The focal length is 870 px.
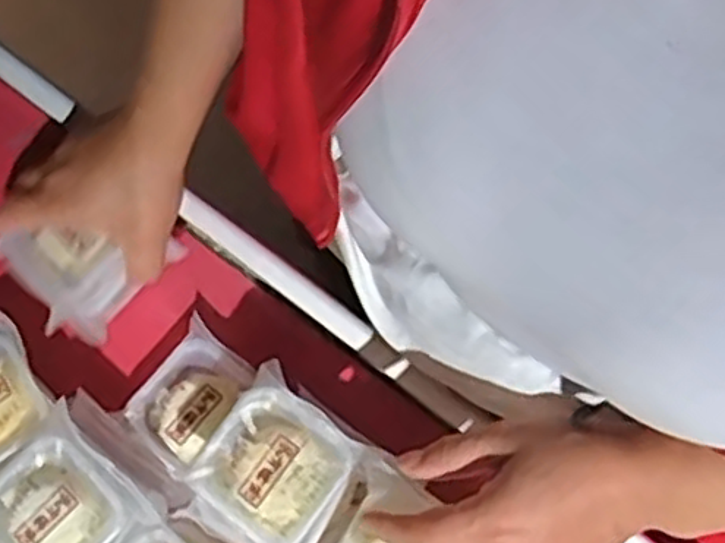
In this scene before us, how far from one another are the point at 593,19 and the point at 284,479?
13.93 inches

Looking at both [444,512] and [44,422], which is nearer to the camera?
[444,512]

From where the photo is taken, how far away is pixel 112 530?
525 mm

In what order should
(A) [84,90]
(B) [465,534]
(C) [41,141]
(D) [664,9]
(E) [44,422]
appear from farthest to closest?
(A) [84,90], (C) [41,141], (E) [44,422], (B) [465,534], (D) [664,9]

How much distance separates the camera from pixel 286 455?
511mm

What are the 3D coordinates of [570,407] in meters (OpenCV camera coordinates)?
(0.106, 0.069, 0.449)

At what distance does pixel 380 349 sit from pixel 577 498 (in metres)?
0.20

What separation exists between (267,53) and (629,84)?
236mm

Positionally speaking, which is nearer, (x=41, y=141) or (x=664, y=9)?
(x=664, y=9)

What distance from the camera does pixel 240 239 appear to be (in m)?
0.61

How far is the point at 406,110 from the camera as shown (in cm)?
25.3

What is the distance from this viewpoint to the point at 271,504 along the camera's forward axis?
0.50 meters

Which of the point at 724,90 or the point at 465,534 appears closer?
the point at 724,90

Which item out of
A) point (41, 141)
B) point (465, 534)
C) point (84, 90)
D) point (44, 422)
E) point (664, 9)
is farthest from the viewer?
point (84, 90)

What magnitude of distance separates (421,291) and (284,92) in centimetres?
12.8

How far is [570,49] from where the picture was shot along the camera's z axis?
229 mm

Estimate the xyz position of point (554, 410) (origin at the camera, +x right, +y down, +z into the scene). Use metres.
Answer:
(0.099, 0.072, 0.458)

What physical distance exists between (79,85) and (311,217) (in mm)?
1434

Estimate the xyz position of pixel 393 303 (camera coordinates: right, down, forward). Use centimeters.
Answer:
(1.8, 1.9, 51.4)

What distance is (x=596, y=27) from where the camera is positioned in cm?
22.4

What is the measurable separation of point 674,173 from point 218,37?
321mm

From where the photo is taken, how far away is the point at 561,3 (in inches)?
8.83

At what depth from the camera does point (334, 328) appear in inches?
23.73
